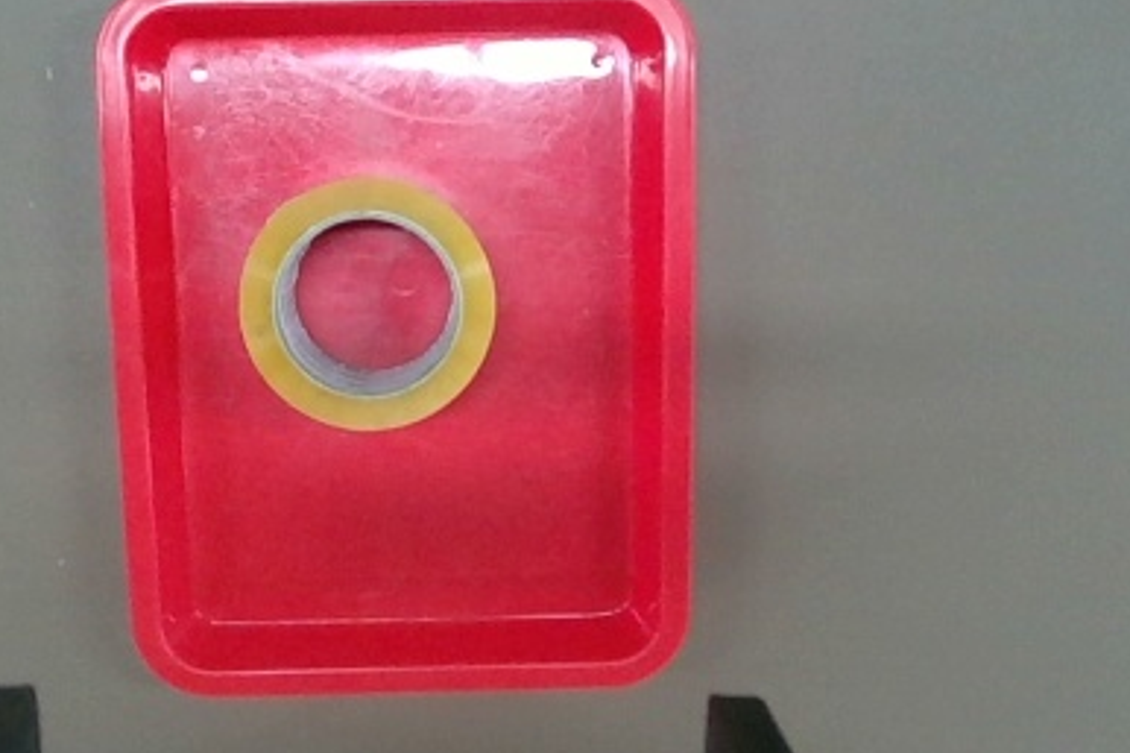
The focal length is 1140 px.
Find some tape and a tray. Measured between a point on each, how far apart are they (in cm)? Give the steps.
Tape: pixel (262, 309), depth ≈ 49.2 cm
Tray: pixel (540, 514), depth ≈ 55.8 cm
Gap across the image ≈ 16.1 cm
Depth gap = 55.8 - 49.2 = 6.6 cm
Distance = sqrt(gap across the image^2 + depth gap^2) = sqrt(16.1^2 + 6.6^2) = 17.4 cm
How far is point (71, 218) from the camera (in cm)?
53.8
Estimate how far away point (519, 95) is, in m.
0.530
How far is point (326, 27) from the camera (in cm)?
52.0
